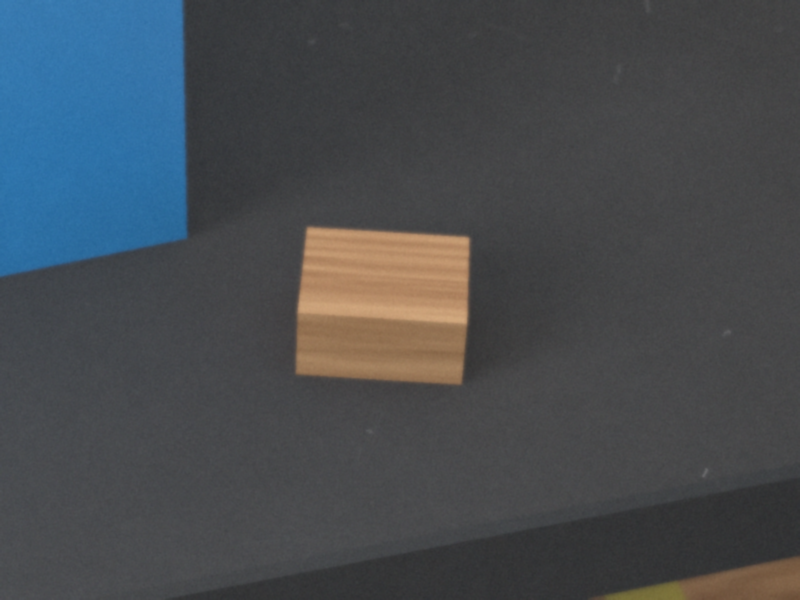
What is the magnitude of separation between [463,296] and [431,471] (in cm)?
3.9

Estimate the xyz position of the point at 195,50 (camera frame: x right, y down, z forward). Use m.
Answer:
(-0.051, -0.063, 0.560)

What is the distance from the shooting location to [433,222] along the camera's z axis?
20.20 inches

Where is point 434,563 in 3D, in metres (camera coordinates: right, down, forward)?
(0.007, 0.052, 0.443)

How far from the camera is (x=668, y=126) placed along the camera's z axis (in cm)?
54.6

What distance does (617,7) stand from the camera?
0.584 meters

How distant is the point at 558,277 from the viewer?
1.642 feet

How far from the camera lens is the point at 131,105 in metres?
0.474

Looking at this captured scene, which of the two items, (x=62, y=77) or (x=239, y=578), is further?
(x=62, y=77)

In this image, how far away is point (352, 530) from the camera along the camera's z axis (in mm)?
439

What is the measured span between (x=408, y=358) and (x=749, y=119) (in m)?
0.130

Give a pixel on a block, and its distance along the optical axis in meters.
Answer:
(383, 306), 0.464 meters

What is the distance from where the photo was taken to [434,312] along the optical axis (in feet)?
1.519

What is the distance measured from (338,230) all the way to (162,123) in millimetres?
44

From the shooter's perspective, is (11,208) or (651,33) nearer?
(11,208)

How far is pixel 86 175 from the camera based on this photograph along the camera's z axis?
48.2 centimetres

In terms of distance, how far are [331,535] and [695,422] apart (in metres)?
0.084

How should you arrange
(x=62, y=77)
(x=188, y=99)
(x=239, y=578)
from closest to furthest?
(x=239, y=578) < (x=62, y=77) < (x=188, y=99)
